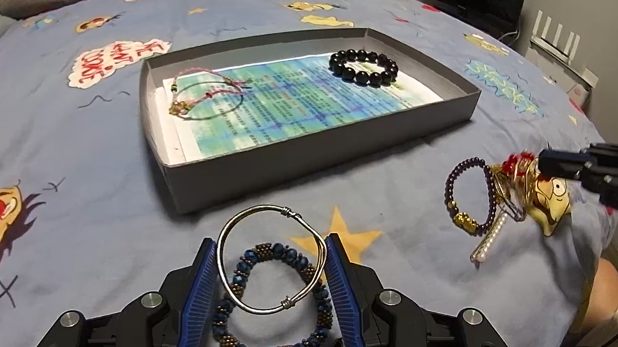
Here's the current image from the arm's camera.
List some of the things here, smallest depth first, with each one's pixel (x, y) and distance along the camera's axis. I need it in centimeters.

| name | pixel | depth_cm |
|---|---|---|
| black bead bracelet | [462, 220] | 15.8 |
| pink string bracelet | [177, 108] | 24.3 |
| colorful paper sheet | [284, 99] | 25.6 |
| black bead bracelet | [337, 62] | 30.4 |

